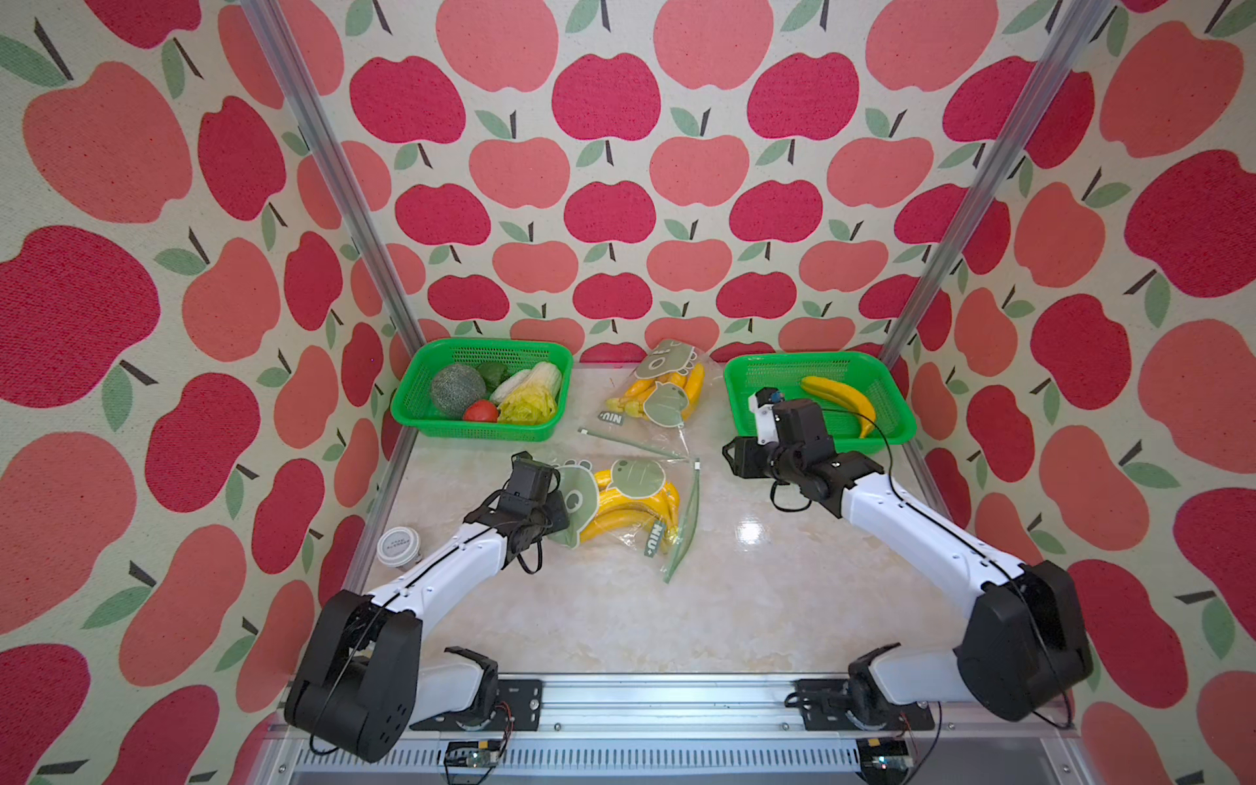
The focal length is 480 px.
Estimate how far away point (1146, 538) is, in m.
0.623
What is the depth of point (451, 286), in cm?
109.0
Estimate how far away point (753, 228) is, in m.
1.001
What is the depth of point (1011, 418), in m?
0.832
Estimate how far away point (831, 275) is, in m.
1.070
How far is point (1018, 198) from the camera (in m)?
0.842
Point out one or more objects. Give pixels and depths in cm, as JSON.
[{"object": "zip-top bag with dinosaur print", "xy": [628, 501], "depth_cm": 88.5}, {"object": "green basket with vegetables", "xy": [479, 388], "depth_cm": 108.0}, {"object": "small white lidded bottle", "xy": [399, 547], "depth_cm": 85.5}, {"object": "aluminium frame post", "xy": [362, 214], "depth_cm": 94.2}, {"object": "yellow-green cabbage", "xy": [528, 396], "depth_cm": 102.9}, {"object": "aluminium base rail", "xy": [533, 730], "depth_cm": 73.0}]
